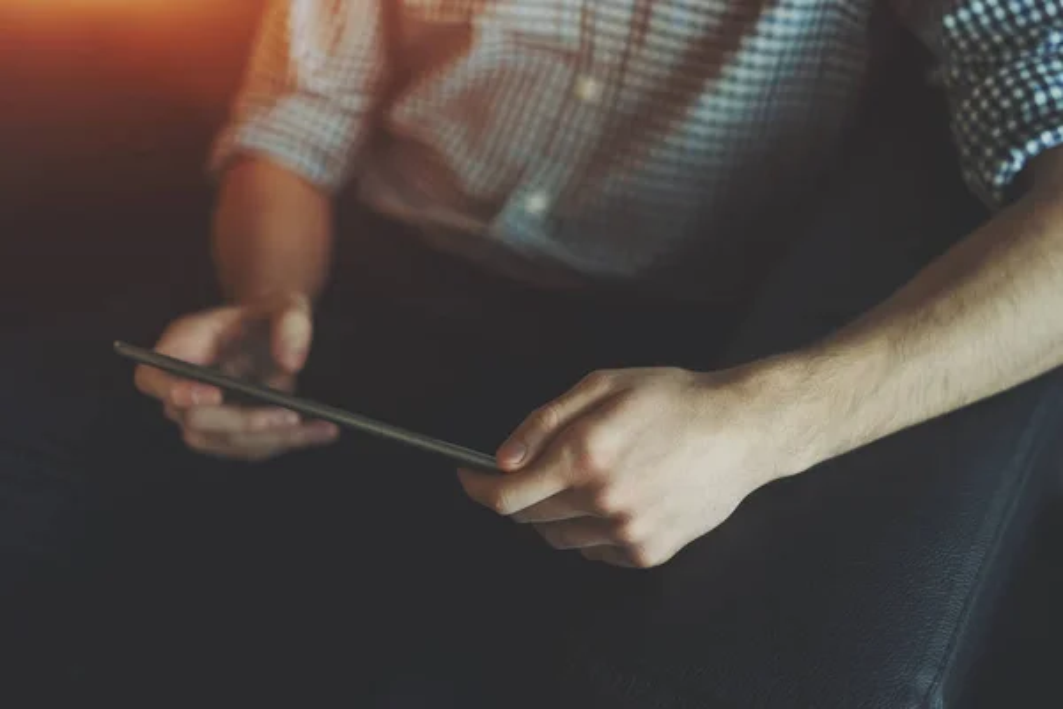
Is it the case that the digital tablet is closer to the camera than the shirt cuff near (294,139)? Return a boolean. True
please estimate depth for the spot at (1046,550) Roughly 116.3 cm from the viewpoint.
Estimate the camera's range to the spot at (365,178). The spot at (365,178) sits about 116.3 cm away.
Say the depth of the spot at (925,373). 81.7 cm from the camera.
